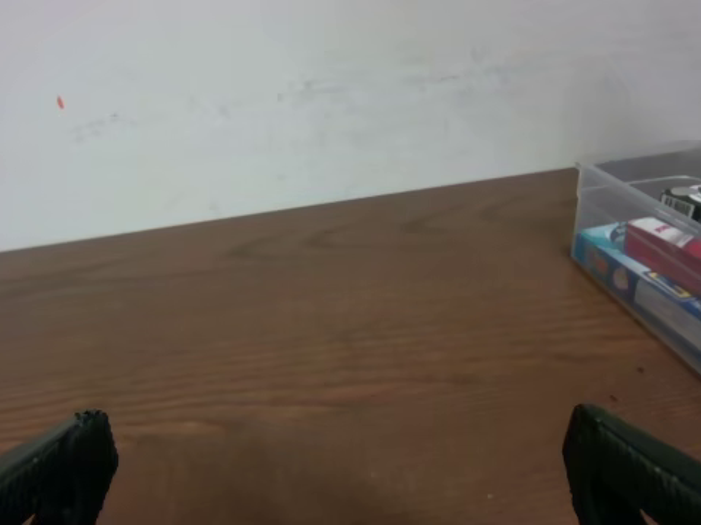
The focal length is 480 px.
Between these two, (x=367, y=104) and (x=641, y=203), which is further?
(x=367, y=104)

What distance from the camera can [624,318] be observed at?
0.387 m

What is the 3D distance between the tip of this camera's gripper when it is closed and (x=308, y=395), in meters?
0.251

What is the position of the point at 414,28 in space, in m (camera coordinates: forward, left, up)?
(0.544, -0.072, 0.267)

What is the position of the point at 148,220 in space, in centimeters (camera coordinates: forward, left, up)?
(59.9, 26.2, 5.4)

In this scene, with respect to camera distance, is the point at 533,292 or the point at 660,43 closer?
the point at 533,292

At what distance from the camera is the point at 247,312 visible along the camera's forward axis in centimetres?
43.1

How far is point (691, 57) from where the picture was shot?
62.2 centimetres

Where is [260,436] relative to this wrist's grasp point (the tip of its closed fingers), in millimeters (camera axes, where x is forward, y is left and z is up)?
(213, 53, -80)

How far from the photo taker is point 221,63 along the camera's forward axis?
1.724ft

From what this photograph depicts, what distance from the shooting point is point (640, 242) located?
379mm

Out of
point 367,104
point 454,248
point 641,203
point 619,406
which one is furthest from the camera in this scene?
point 367,104

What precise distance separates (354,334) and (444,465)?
13.8 cm

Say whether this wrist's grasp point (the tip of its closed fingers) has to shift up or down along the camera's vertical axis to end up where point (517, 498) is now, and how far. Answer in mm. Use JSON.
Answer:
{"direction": "down", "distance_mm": 95}

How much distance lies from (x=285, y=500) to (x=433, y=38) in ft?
1.659

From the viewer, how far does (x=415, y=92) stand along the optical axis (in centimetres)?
58.0

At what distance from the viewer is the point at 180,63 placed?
0.518 metres

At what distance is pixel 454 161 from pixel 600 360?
0.354 meters

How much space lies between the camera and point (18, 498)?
6.6 centimetres

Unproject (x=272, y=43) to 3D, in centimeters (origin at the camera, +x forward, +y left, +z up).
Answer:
(52.5, 8.8, 24.5)

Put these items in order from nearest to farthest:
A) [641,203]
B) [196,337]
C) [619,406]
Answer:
1. [619,406]
2. [641,203]
3. [196,337]

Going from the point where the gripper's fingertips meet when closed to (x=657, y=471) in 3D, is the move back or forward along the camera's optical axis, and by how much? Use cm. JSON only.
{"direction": "back", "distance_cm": 2.4}

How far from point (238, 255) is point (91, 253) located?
0.640 ft

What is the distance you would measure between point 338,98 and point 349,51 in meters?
0.053

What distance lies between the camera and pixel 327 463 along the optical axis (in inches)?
11.34

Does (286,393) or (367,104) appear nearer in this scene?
(286,393)

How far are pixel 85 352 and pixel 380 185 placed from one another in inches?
15.69
